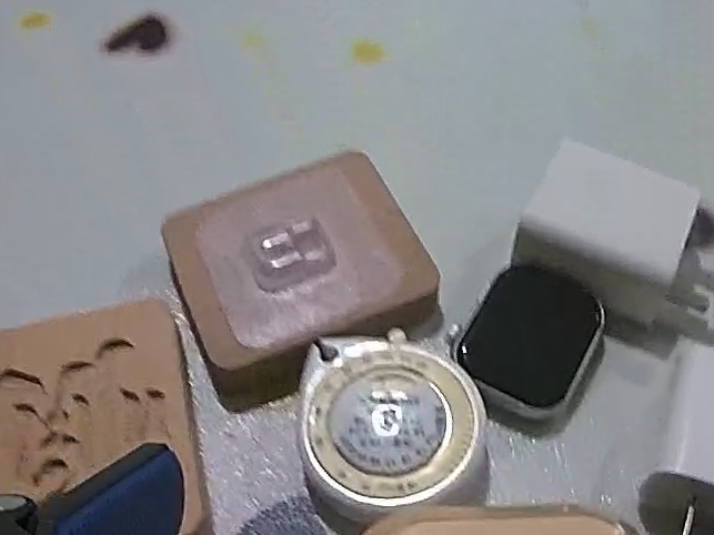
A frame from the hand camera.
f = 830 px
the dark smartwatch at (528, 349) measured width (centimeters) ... 4
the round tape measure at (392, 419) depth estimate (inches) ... 9
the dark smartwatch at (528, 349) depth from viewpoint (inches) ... 9
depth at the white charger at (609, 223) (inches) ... 10
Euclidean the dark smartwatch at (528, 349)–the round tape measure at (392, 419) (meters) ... 0.05
